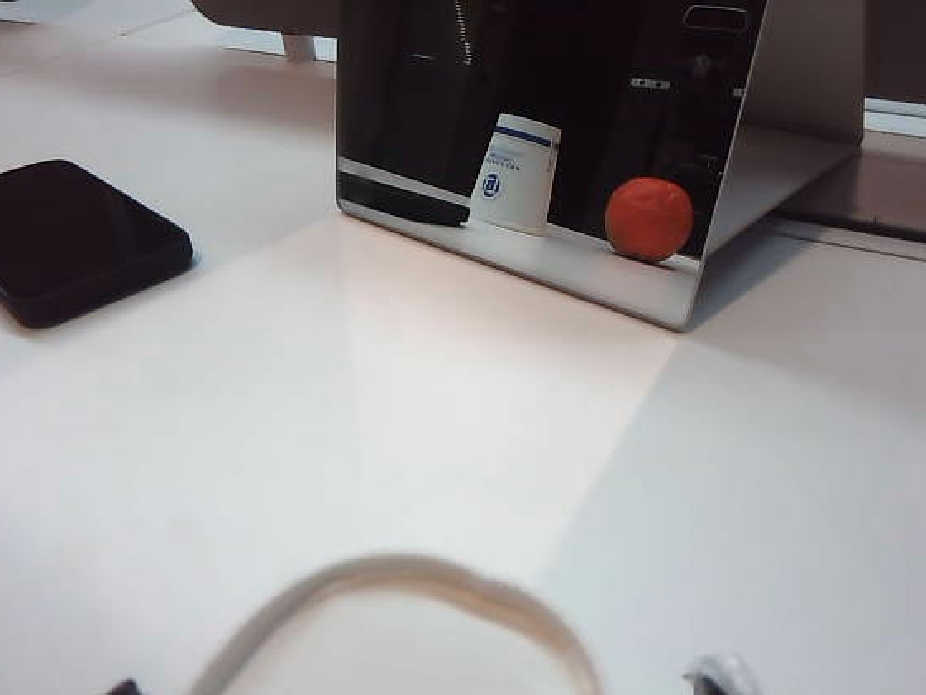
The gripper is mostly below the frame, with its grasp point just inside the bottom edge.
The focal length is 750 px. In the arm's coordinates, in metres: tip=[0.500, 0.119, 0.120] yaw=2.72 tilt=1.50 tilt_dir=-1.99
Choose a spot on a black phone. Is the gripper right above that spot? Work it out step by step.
Black phone: pixel (57, 237)
Going straight down, the gripper lands: below the picture
Offset right in the picture ≈ -0.201 m
Offset up in the picture ≈ 0.266 m
Picture right, in the arm's axes = (cos(yaw), sin(yaw)) = (cos(2.72), sin(2.72)) = (-0.912, 0.409)
Picture up, in the arm's axes = (-sin(yaw), cos(yaw)) = (-0.409, -0.912)
Move = offset right · picture right + offset up · picture up = -0.201 · (-0.912, 0.409) + 0.266 · (-0.409, -0.912) = (0.075, -0.325) m
New position = tip + move = (0.500, 0.119) + (0.075, -0.325) = (0.575, -0.206) m
Length of the move = √(0.075² + (-0.325)²) = 0.334 m
Lined up (within 0.02 m)? 0.334 ≥ 0.02, so no
